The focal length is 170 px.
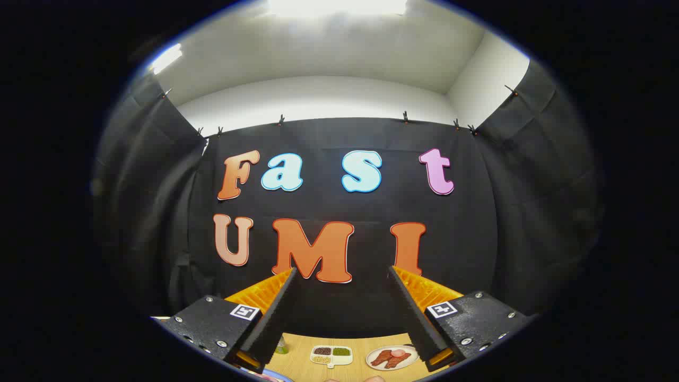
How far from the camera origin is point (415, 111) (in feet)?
6.358

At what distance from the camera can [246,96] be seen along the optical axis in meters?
1.832

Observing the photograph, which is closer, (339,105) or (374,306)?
(374,306)

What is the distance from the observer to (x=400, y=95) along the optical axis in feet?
6.577

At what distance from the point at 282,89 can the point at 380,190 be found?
228.0cm

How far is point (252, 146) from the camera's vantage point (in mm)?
1007

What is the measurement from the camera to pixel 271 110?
178.2 centimetres

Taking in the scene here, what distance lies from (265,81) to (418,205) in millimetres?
2909

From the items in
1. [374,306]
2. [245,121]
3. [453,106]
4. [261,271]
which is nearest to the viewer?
[374,306]

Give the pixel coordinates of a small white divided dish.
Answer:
(331, 354)

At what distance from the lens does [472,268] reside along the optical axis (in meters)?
0.590

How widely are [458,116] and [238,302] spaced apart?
3.018 meters

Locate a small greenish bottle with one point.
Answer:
[281,347]

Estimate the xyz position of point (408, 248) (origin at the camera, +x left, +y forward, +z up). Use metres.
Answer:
(-0.266, 0.664, -0.242)

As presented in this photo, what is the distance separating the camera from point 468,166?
80.2cm

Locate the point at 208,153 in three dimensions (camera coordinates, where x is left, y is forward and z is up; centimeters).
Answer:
(107.8, 102.9, 40.9)

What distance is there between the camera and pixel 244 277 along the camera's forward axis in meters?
0.712

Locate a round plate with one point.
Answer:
(391, 358)

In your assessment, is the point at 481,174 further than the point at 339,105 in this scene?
No

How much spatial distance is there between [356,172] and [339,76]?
2312mm
